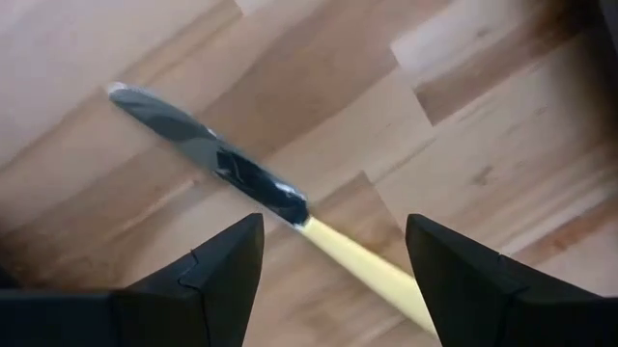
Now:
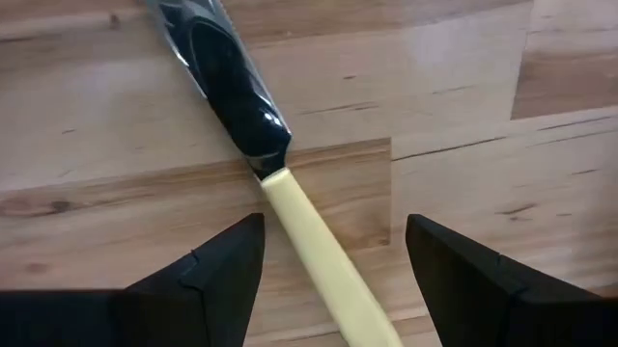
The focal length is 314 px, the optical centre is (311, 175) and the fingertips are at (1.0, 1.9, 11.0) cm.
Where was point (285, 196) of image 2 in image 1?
[320, 235]
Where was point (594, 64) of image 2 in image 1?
[462, 72]
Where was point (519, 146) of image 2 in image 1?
[452, 136]
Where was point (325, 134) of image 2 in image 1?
[325, 187]
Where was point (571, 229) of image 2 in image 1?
[532, 173]
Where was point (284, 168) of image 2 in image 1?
[309, 217]
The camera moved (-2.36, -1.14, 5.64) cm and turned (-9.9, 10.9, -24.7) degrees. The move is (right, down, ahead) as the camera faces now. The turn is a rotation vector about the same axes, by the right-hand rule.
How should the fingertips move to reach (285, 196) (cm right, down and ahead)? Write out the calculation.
In image 1: (320, 235)
Lens distortion: small
With the camera's turn undone = (320, 235) rotated by (9.9, -10.9, 24.7) degrees = (247, 168)
Shift in x = 247 - 285 = -38 px
Pixels from centre = 247 - 311 = -64 px
Depth = (focal length · move right - pixels from centre · move ahead) / shift = (314 · (-2.36) - (-64) · 5.64) / (-38) = (-741.04 - (-360.96)) / (-38) = -380.08 / (-38) = 10.0 cm
Right of the camera = (x - centre x) · depth / focal length = (285 - 311) · 10.0 / 314 = -0.8 cm
Down from the camera = (y - centre y) · depth / focal length = (196 - 175) · 10.0 / 314 = 0.7 cm
Offset = (right, down, depth) - fingertips = (-0.8, 0.7, 10.0) - (1.0, 1.9, 11.0) = (-1.8, -1.2, -1.0) cm
Between the fingers? maybe
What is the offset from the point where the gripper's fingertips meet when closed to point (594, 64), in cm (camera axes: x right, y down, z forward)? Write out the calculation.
In image 1: (462, 72)
Lens distortion: small
With the camera's turn undone = (462, 72) rotated by (9.9, -10.9, 24.7) degrees = (440, 81)
Shift in x = 440 - 594 = -154 px
Pixels from centre = 440 - 311 = 129 px
Depth = (focal length · move right - pixels from centre · move ahead) / shift = (314 · (-2.36) - 129 · 5.64) / (-154) = (-741.04 - 727.56) / (-154) = -1468.6 / (-154) = 9.5 cm
Right of the camera ≈ 8.7 cm
Down from the camera ≈ -3.5 cm
Offset = (right, down, depth) - fingertips = (8.7, -3.5, 9.5) - (1.0, 1.9, 11.0) = (7.7, -5.4, -1.5) cm
Between the fingers? no
